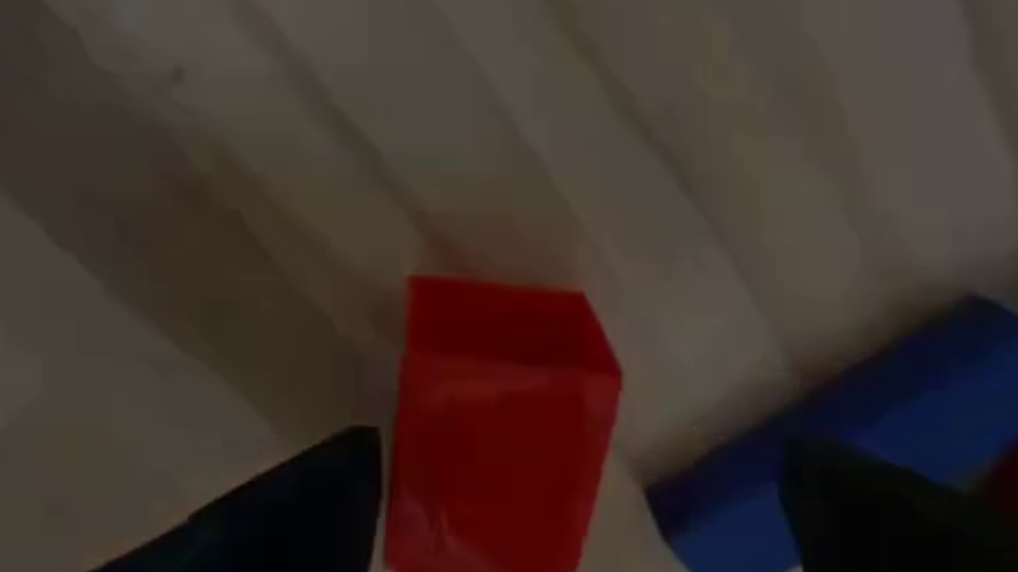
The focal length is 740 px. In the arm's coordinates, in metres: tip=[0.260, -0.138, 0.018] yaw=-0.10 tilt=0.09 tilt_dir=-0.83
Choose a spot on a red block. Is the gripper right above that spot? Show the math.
Red block: pixel (509, 364)
Spot straight below the gripper: (592, 458)
Offset right in the image: about -0.013 m
Offset up in the image: about 0.015 m
Image right, in the arm's axes = (cos(yaw), sin(yaw)) = (cos(-0.10), sin(-0.10)) = (0.995, -0.100)
Image up, in the arm's axes = (-sin(yaw), cos(yaw)) = (0.100, 0.995)
Move = offset right * image right + offset up * image up = -0.013 * (0.995, -0.100) + 0.015 * (0.100, 0.995) = (-0.011, 0.016) m
New position = tip + move = (0.260, -0.138) + (-0.011, 0.016) = (0.249, -0.122) m
Length of the move = sqrt((-0.011)^2 + 0.016^2) = 0.019 m
Lined up (within 0.02 m)? 0.019 < 0.02, so yes
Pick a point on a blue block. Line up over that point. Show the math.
Blue block: pixel (937, 402)
Spot straight below the gripper: (592, 458)
Offset right in the image: about 0.068 m
Offset up in the image: about -0.005 m (measured in the arm's xy plane; from this camera angle, the point appears above the landing spot)
Image right, in the arm's axes = (cos(yaw), sin(yaw)) = (cos(-0.10), sin(-0.10)) = (0.995, -0.100)
Image up, in the arm's axes = (-sin(yaw), cos(yaw)) = (0.100, 0.995)
Move = offset right * image right + offset up * image up = 0.068 * (0.995, -0.100) + (-0.005) * (0.100, 0.995) = (0.067, -0.012) m
New position = tip + move = (0.260, -0.138) + (0.067, -0.012) = (0.327, -0.150) m
Length of the move = sqrt(0.067^2 + (-0.012)^2) = 0.068 m
Lined up to begin with (within 0.02 m)? 0.068 >= 0.02, so no
